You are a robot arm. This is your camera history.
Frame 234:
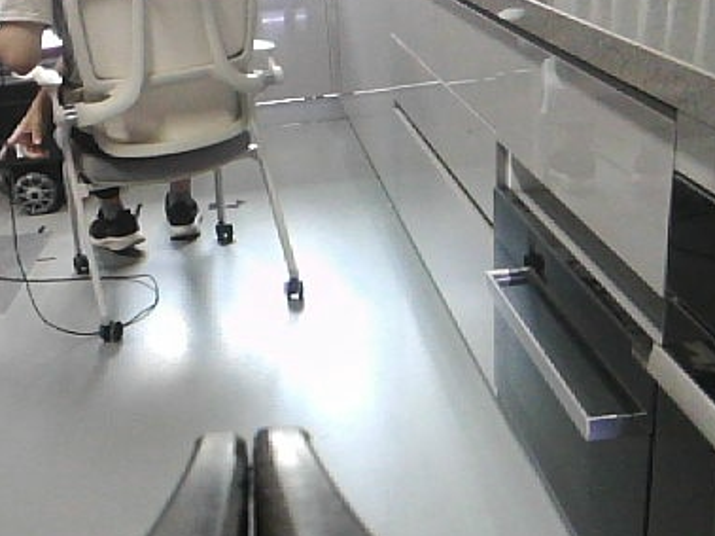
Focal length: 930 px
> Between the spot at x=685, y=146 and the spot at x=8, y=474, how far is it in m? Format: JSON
{"result_m": 1.39}
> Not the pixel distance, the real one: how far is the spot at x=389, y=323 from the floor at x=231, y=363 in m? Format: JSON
{"result_m": 0.39}
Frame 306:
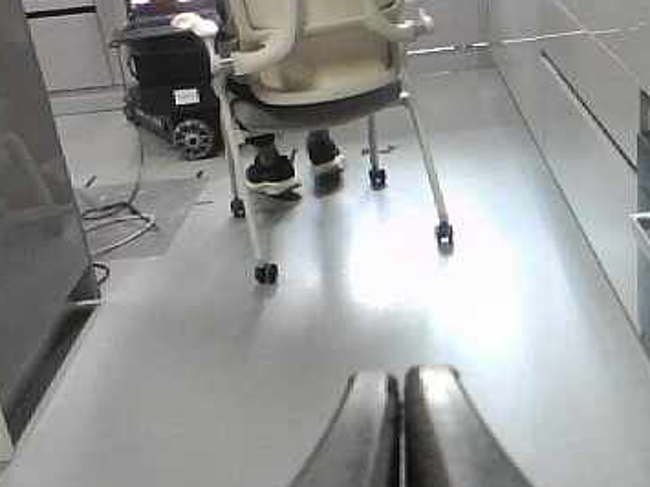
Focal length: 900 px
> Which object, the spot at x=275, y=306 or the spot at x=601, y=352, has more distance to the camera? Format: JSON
{"result": "spot at x=275, y=306"}
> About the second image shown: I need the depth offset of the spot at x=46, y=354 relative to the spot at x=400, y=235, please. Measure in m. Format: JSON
{"result_m": -0.41}
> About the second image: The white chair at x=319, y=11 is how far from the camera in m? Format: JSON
{"result_m": 1.90}
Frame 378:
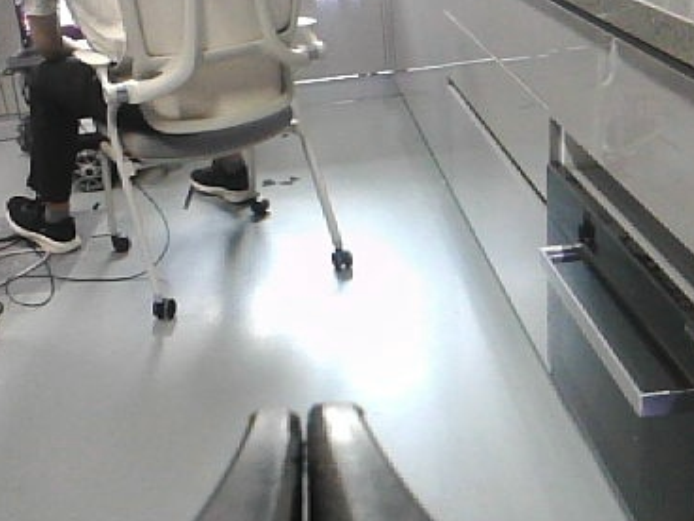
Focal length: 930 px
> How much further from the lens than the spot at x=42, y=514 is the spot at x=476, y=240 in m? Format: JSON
{"result_m": 0.88}
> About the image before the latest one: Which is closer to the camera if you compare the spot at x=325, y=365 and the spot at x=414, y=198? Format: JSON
{"result": "spot at x=325, y=365"}
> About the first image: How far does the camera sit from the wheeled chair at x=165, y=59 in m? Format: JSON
{"result_m": 1.87}
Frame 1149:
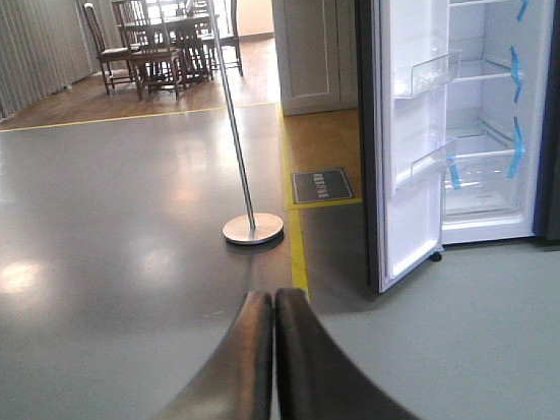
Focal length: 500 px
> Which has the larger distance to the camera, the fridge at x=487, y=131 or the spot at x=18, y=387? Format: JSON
{"result": "fridge at x=487, y=131"}
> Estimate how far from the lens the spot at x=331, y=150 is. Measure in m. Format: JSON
{"result_m": 3.18}
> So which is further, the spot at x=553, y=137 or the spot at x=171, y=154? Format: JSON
{"result": "spot at x=171, y=154"}
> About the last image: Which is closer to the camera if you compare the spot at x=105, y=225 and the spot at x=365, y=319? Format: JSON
{"result": "spot at x=365, y=319"}
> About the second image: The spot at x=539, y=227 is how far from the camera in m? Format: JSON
{"result_m": 2.35}
